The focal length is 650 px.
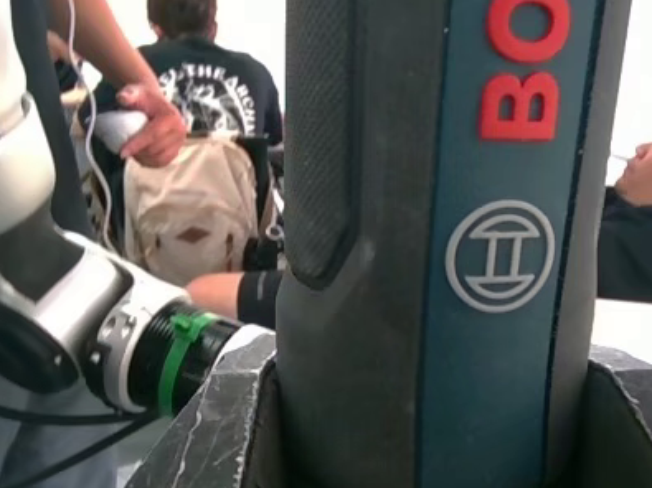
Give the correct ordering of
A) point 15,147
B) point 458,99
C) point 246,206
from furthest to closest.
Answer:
1. point 246,206
2. point 15,147
3. point 458,99

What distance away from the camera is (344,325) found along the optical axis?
0.07 meters

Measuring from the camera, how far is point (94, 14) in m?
0.86

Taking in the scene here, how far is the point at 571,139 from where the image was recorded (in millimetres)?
61

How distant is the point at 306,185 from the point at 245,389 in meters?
0.03

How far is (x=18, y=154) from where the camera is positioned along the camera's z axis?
29.5cm

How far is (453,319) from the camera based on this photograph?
0.06 metres

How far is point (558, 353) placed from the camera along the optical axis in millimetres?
68

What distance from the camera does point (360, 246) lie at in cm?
6.5

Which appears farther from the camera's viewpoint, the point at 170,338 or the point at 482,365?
the point at 170,338

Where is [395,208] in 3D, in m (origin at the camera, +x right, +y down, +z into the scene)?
(0.007, -0.003, 0.063)

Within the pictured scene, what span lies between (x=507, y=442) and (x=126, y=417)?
31.1 cm

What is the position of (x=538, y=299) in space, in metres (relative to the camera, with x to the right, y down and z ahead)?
(0.022, 0.006, 0.065)

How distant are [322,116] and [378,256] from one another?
1.5cm

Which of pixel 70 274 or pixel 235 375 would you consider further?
pixel 70 274

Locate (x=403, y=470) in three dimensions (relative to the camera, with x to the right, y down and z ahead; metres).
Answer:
(0.009, 0.025, 0.069)

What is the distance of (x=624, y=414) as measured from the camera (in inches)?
2.64

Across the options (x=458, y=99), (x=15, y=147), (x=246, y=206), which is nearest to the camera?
(x=458, y=99)

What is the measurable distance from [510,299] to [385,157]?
0.02m

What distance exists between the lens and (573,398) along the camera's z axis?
0.239ft

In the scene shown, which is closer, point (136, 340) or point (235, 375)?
point (235, 375)
